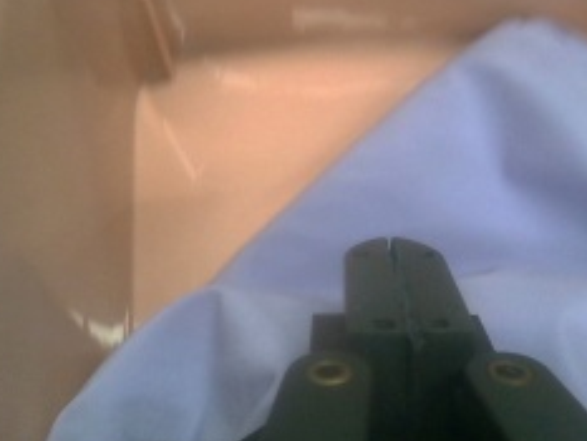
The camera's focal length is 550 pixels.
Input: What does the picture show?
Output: It shows a closed robot gripper over a soft piece of fabric lying in what looks like a glossy container.
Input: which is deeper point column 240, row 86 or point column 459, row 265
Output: Point column 240, row 86
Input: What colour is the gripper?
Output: The gripper is dark, close to black.
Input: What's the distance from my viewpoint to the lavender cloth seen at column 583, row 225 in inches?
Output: ~4.7 inches
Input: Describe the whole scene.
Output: A bluish-lavender cloth is spread across a shiny tan surface that looks like the inside of a bin or box. A dark gripper with its jaws closed reaches in from the bottom of the view. The image is somewhat blurry.
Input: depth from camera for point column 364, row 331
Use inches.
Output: ~3.1 inches
